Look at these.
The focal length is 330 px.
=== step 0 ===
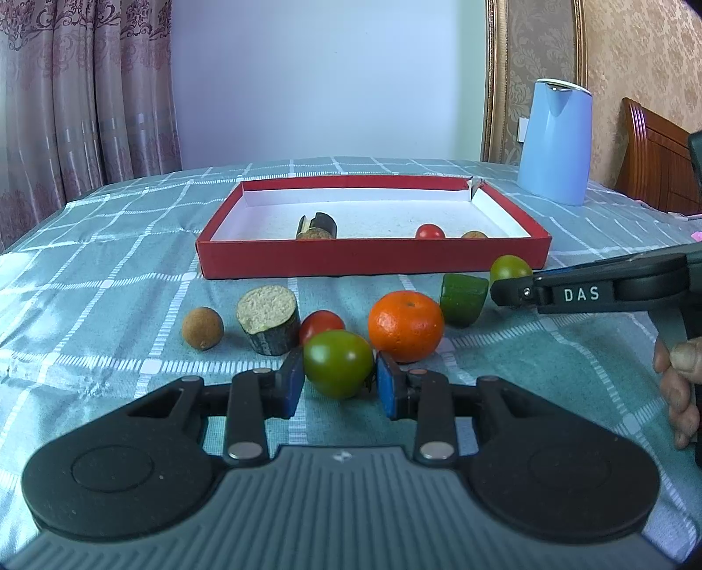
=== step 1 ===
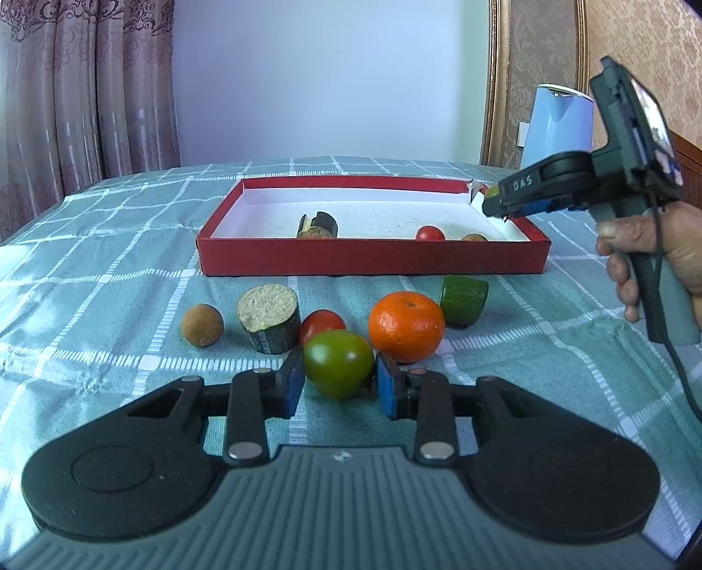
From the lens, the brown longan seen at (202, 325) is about 6.9 inches away.
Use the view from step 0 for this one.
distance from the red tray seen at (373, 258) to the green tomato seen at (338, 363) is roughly 5.0 inches
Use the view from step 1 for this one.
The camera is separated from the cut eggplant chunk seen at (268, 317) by 6.7 inches.
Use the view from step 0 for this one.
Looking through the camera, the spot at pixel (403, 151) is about 44.7 inches away.
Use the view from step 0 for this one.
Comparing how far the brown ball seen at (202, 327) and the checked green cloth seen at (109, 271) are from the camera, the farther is the checked green cloth.
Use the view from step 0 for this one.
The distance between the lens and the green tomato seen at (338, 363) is 5.5 inches.
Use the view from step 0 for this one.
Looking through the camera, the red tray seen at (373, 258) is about 9.9 inches away.
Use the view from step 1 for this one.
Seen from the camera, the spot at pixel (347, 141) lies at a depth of 45.1 inches.
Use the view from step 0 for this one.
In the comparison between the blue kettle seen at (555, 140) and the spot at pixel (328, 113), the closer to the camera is the blue kettle seen at (555, 140).
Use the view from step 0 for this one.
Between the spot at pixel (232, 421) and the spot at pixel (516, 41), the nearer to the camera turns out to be the spot at pixel (232, 421).
